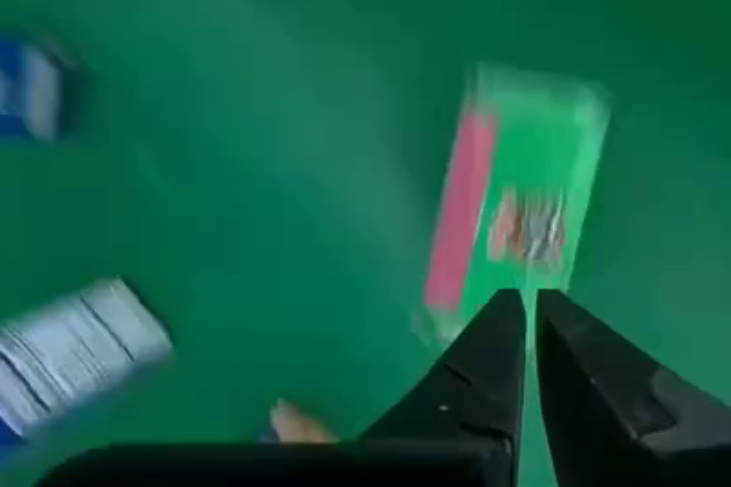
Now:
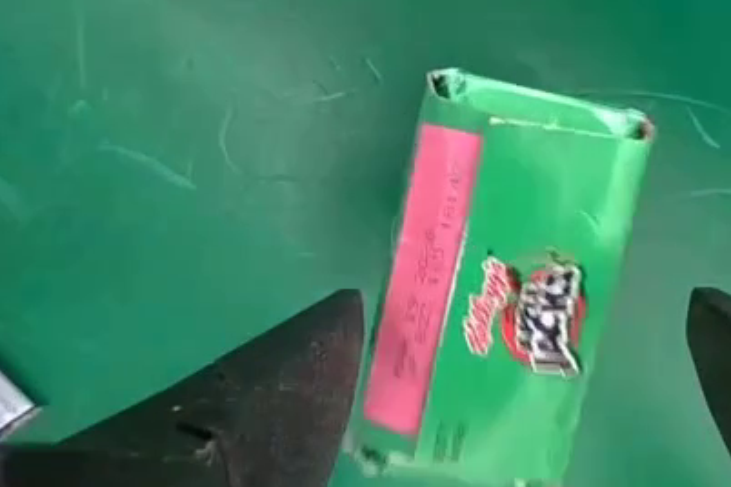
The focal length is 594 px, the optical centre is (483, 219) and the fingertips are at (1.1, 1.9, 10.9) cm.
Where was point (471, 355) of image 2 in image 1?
[490, 262]
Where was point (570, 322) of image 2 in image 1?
[555, 241]
